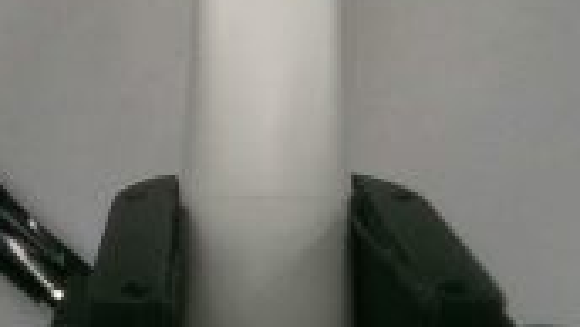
Q1. Depth of the point at (392, 92) from the viewer (centimeters)?
A1. 19cm

Q2. Tell me the distance between the point at (123, 160) and the point at (379, 15). Report lengths in centimeters.
A2. 8cm

Q3. How much is the distance from the point at (433, 99) to the point at (21, 254) (centimeters)?
A3. 11cm

Q4. Tell me how far it is between the point at (392, 92) and the point at (52, 305). Report lengths in centimeters.
A4. 10cm

Q5. Which one is farther, camera-wise: the point at (433, 99) or the point at (52, 305)?
A5. the point at (433, 99)

Q6. Is the point at (379, 15) set back farther from the camera than the point at (21, 254)?
A6. yes

Q7. Depth reading at the point at (170, 315) (centimeters)?
A7. 7cm

